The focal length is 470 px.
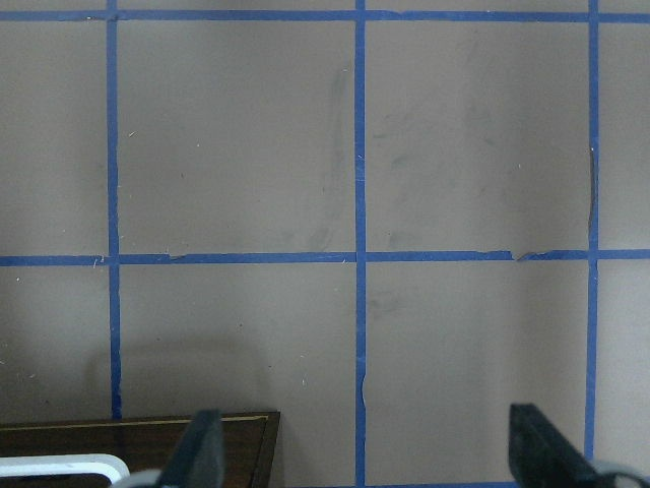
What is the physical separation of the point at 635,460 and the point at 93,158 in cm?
63.5

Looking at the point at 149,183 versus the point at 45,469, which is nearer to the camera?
the point at 45,469

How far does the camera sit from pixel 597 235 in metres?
0.481

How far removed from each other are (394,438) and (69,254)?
37.4cm

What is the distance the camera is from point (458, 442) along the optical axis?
48.4cm

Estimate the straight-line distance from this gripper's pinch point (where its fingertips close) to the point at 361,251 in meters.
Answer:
0.319

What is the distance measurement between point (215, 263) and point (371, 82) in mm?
237

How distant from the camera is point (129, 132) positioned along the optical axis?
462 mm

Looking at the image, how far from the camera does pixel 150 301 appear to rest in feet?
1.537

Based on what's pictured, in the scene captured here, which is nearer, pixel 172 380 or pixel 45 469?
pixel 45 469

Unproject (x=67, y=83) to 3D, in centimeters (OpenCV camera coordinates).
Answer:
(-25.2, -15.8, 45.8)

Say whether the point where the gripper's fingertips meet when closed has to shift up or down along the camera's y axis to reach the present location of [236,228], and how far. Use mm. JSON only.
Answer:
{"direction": "up", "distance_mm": 75}

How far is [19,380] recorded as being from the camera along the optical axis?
0.467 meters

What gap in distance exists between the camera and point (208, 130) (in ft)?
1.524

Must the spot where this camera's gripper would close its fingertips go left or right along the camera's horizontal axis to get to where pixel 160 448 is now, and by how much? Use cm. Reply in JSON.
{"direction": "left", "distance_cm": 15.8}

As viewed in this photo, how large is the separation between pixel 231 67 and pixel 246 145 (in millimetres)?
78

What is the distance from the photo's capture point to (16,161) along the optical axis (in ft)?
1.507

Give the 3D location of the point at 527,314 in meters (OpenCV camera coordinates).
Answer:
(0.206, 0.070, 0.482)

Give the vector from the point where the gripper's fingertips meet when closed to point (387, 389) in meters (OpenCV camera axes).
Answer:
(0.050, 0.089, 0.320)

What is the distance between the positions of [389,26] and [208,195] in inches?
9.64

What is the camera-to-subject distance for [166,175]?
465 mm

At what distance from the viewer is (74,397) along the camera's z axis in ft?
1.539

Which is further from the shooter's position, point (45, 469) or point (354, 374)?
point (354, 374)

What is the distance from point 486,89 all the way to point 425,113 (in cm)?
6.7

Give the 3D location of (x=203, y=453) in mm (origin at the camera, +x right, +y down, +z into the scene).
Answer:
(-32, 55, 125)
